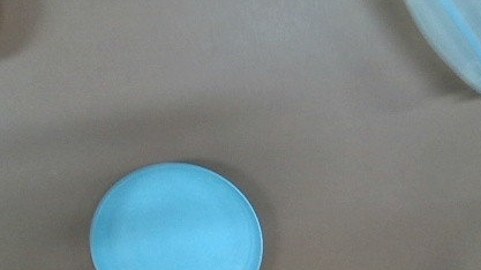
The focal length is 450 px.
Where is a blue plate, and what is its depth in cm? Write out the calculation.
Position in the image: (177, 233)
Opposite edges: (90, 242), (262, 242)
Size in pixels = 262 - 90 = 172 px
Physical size ≈ 20.4 cm
Distance from the camera = focal length · physical size / size in pixels = 450 · 20.4 / 172 = 53.4 cm
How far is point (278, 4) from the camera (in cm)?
46.7
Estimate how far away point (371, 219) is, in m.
0.53
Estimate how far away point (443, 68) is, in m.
0.48
